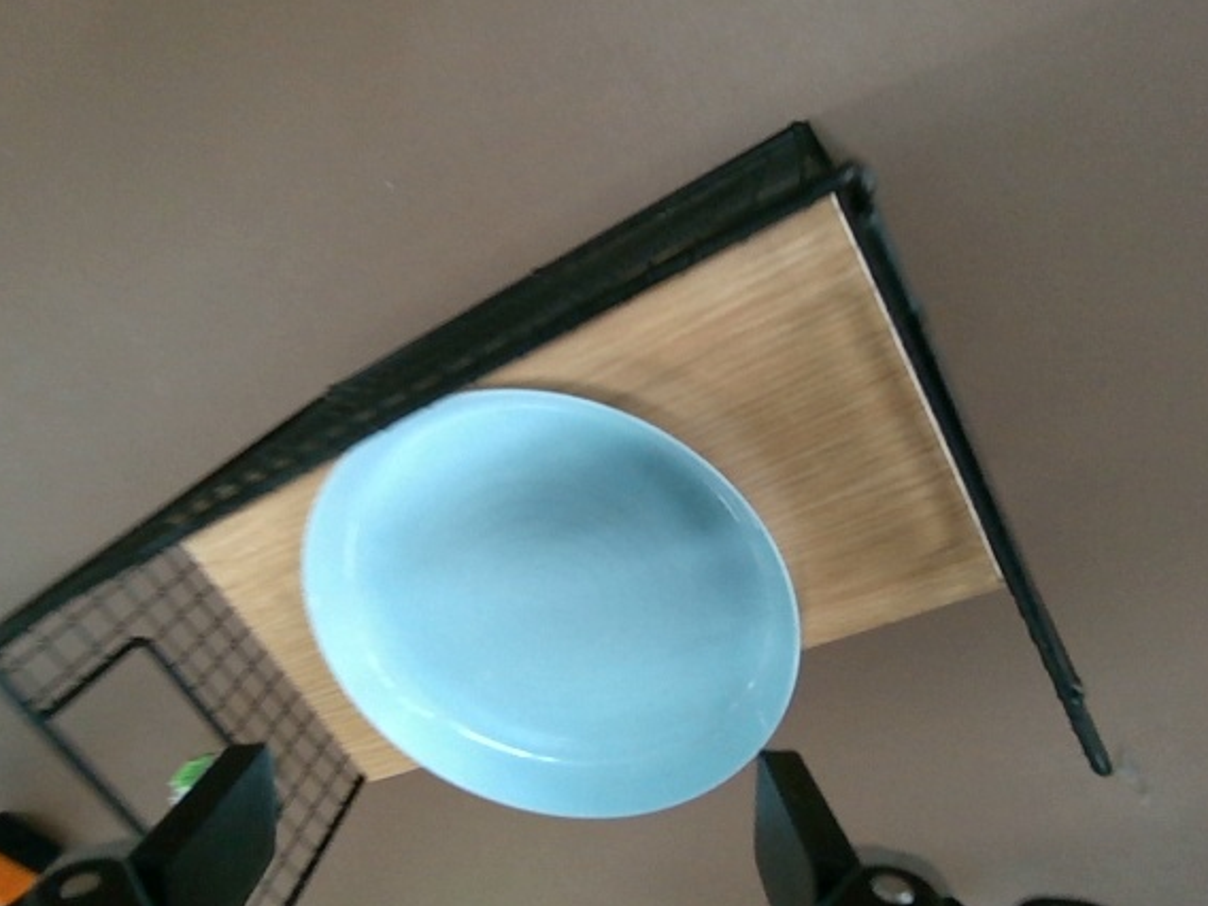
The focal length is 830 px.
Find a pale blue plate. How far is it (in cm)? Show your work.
Location: (551, 605)
Edges: (323, 489), (780, 718)
Size in the image = sqrt((780 - 323)^2 + (718 - 489)^2) = 511 px
Actual size: about 18.3 cm
Distance from the camera = focal length * actual size / size in the image = 830 * 18.3 / 511 = 29.7 cm
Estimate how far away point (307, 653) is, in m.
0.352
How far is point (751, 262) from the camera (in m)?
0.244
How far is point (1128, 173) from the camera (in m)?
0.351
